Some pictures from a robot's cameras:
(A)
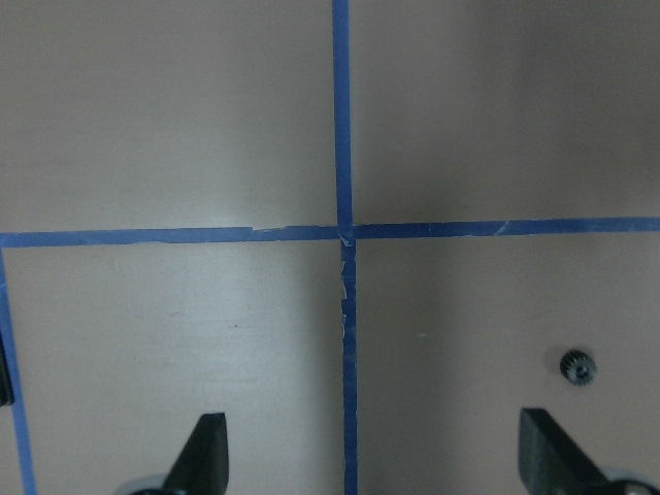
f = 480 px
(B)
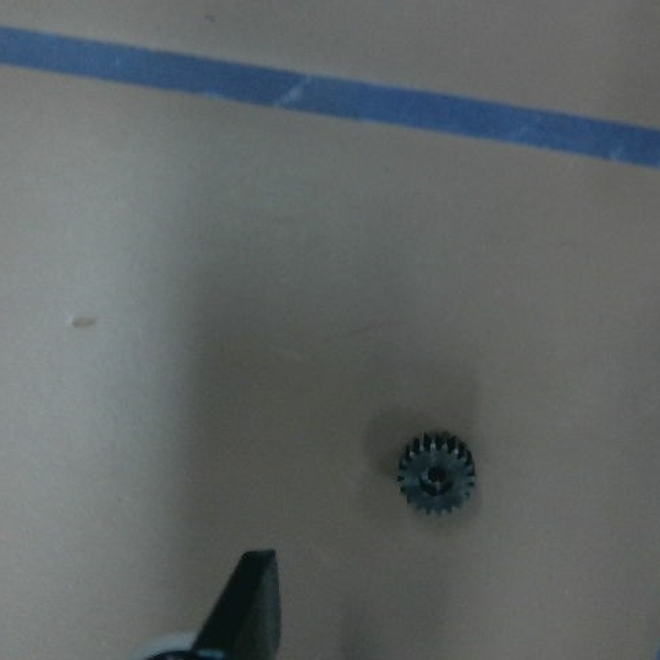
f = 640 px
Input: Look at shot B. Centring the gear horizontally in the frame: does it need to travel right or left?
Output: Left.
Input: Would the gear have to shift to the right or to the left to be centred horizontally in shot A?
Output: Left.
